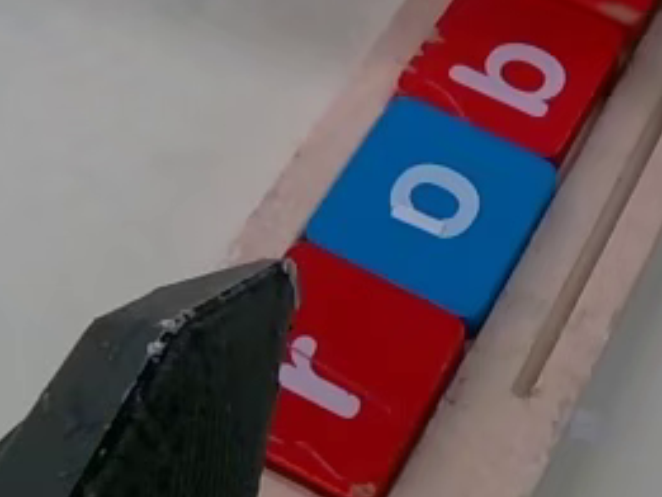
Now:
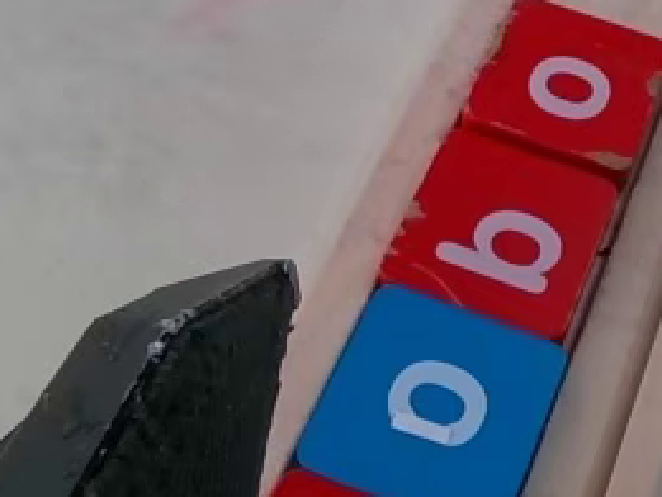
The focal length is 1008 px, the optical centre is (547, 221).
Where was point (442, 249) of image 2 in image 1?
[455, 71]
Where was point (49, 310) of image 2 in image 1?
[103, 94]
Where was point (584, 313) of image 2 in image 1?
[581, 139]
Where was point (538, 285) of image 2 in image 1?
[540, 110]
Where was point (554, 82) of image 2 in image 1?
out of view
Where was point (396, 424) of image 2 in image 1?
[396, 214]
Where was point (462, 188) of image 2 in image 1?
[480, 20]
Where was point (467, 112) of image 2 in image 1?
out of view
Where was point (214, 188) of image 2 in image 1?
[257, 5]
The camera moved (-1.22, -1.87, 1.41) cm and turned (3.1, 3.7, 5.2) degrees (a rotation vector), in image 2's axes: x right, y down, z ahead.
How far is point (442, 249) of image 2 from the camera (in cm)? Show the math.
Same point in image 1: (455, 71)
Lens distortion: small
Without the rotation = (455, 71) rotated by (-3.1, -3.7, -5.2) degrees = (379, 137)
Disparity in y = 137 - 249 = -112 px
Pixels from centre = 137 - 221 = -84 px
Depth = (focal length · move down - pixels from centre · move ahead) / disparity = (1008 · (-1.87) - (-84) · 1.41) / (-112) = (-1884.96 - (-118.44)) / (-112) = -1766.52 / (-112) = 15.8 cm
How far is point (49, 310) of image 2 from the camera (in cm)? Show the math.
Same point in image 1: (103, 94)
Lens distortion: small
Without the rotation = (103, 94) rotated by (-3.1, -3.7, -5.2) degrees = (18, 191)
Disparity in y = 191 - 310 = -119 px
Pixels from centre = 191 - 221 = -30 px
Depth = (focal length · move down - pixels from centre · move ahead) / disparity = (1008 · (-1.87) - (-30) · 1.41) / (-119) = (-1884.96 - (-42.3)) / (-119) = -1842.66 / (-119) = 15.5 cm
